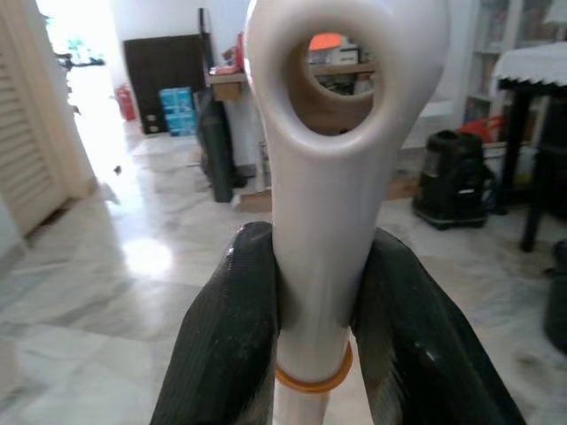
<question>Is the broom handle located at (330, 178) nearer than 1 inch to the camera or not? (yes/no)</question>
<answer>No</answer>
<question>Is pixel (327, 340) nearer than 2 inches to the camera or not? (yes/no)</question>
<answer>No</answer>
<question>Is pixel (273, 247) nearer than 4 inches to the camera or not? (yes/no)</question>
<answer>Yes</answer>
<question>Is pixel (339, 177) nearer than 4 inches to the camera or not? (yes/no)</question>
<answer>Yes</answer>
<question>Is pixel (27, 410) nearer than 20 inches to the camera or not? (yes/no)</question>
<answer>No</answer>
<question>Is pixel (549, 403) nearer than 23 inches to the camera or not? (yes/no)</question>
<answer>No</answer>
